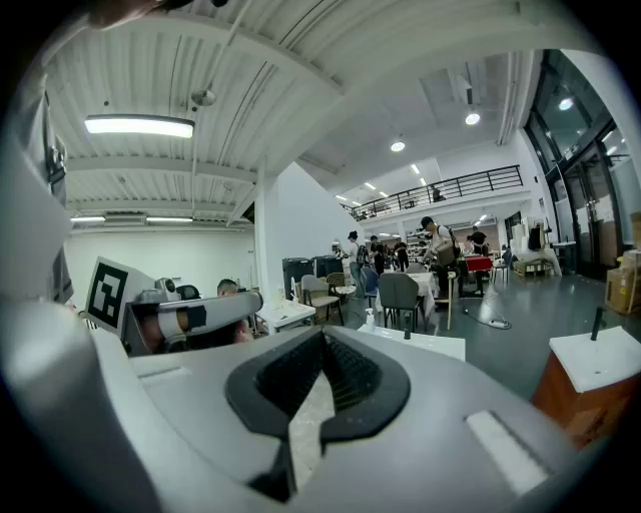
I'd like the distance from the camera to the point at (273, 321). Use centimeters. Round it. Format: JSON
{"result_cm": 130}

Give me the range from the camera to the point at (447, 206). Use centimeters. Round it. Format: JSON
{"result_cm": 463}

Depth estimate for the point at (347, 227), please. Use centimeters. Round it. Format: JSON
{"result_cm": 474}

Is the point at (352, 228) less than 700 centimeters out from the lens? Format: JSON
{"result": true}

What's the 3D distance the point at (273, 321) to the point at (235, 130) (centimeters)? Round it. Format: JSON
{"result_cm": 216}

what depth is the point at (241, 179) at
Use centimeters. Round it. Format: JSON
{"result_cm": 211}

